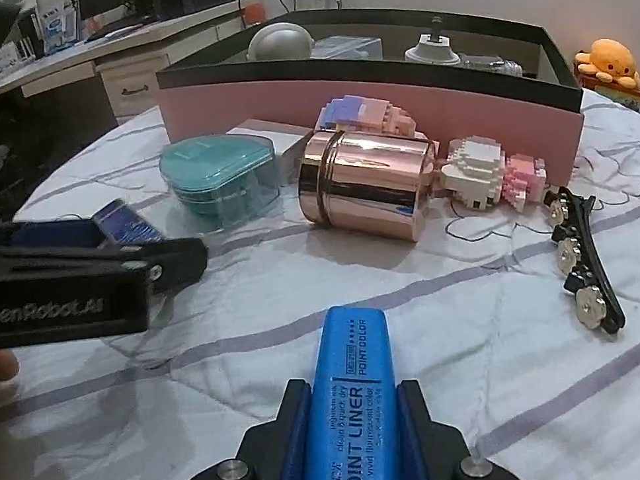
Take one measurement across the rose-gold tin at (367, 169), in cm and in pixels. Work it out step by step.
Real size ~ 4.2 cm
Endpoints: (357, 230), (373, 134)
Size in pixels = sqrt((373 - 357)**2 + (230 - 134)**2) = 97 px
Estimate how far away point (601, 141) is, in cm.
24.5
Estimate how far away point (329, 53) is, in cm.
29.6
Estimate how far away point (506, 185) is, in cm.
18.7
